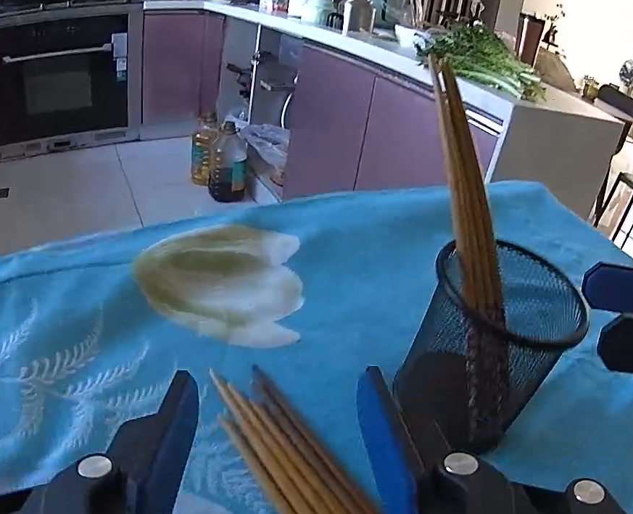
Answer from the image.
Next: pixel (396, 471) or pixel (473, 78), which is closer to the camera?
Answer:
Pixel (396, 471).
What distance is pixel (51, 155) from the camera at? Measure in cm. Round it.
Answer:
About 203 cm.
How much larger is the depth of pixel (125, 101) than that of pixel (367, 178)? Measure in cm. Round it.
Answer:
About 93 cm.
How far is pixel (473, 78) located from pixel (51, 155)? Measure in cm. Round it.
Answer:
About 210 cm.
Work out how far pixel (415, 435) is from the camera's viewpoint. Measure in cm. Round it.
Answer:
About 9 cm.
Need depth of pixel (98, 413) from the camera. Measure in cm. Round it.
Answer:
About 21 cm.
